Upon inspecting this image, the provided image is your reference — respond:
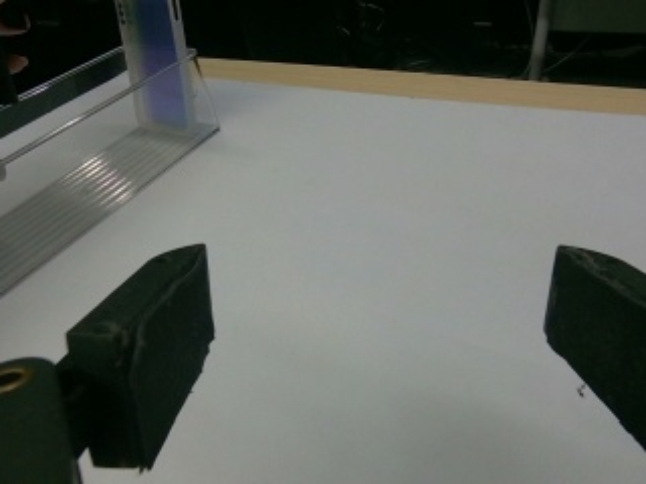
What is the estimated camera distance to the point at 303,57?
1669 mm

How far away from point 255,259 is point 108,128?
28.0 centimetres

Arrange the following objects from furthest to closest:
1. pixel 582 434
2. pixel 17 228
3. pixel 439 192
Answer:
pixel 17 228 → pixel 439 192 → pixel 582 434

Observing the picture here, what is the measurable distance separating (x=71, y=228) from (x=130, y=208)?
43mm

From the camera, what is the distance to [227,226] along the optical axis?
0.303 meters

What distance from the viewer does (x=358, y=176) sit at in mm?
320

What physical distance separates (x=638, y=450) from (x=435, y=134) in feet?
0.813

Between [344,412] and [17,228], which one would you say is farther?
[17,228]

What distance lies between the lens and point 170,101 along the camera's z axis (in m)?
0.390

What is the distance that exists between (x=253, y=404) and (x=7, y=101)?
11.23 inches

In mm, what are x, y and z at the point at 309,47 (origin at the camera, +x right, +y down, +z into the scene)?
(-47, -725, 1630)

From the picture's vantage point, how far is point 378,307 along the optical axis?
23.0 cm

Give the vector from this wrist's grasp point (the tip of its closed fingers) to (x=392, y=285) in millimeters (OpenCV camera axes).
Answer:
(25, 15, 127)

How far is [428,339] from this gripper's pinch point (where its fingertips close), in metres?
0.113

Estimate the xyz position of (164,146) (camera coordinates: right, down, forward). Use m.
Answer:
(-0.143, -0.087, 0.402)

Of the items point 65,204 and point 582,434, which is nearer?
point 582,434

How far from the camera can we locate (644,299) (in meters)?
0.068

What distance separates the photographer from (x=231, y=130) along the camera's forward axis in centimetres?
40.7

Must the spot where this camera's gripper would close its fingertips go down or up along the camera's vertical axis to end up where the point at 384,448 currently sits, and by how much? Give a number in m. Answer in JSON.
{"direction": "down", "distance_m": 0.076}

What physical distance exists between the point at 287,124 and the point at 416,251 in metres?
0.202

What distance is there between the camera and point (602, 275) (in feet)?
0.256

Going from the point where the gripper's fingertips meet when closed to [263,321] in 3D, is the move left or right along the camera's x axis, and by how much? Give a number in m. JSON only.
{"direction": "left", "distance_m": 0.045}

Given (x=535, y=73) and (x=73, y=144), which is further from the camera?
(x=535, y=73)

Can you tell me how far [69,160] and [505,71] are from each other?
5.567ft

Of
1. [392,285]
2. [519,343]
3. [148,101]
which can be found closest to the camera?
[519,343]

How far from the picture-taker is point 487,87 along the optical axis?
423 mm

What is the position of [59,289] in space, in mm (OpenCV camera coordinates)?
(-168, 30, 285)
